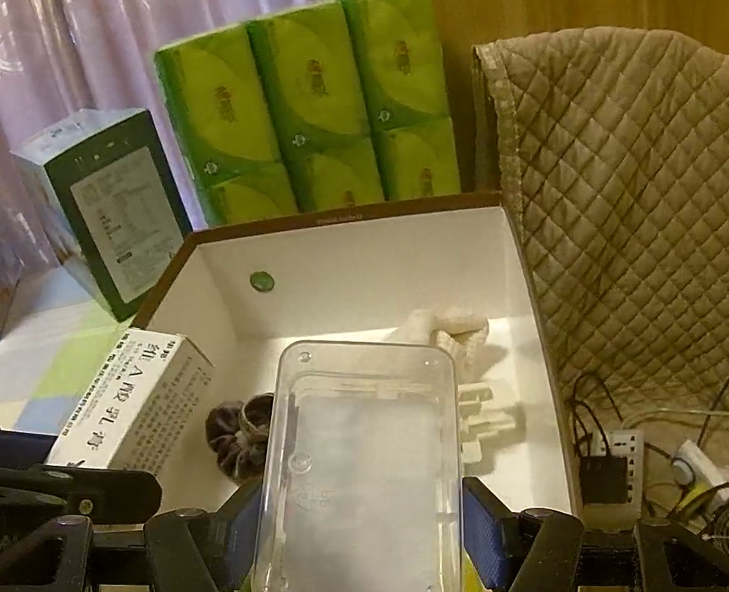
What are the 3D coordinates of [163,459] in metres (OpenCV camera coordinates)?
(-0.076, 0.060, 0.184)

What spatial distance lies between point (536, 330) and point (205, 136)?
0.32 meters

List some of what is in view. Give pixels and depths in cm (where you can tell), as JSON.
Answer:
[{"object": "box", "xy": [364, 267], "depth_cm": 41.9}, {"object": "clear plastic container", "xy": [364, 474]}]

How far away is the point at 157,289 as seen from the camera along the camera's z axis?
1.204 ft

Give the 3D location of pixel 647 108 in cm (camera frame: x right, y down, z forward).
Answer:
(31.2, -21.8, 51.3)

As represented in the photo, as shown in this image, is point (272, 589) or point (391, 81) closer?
point (272, 589)

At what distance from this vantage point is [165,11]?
4.103 feet

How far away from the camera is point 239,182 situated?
0.47 metres

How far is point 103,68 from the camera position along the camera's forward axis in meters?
1.30

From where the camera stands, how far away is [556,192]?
567 mm

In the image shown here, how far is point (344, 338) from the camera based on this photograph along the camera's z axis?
0.46 meters

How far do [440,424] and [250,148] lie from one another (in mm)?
379

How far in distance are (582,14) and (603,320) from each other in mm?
384

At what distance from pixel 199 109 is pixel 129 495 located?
35.6 cm

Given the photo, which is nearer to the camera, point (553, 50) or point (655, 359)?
point (553, 50)

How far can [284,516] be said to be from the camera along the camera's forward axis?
0.12 m

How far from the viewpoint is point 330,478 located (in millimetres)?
127

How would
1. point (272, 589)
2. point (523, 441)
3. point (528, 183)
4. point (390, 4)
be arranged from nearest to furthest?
point (272, 589)
point (523, 441)
point (390, 4)
point (528, 183)
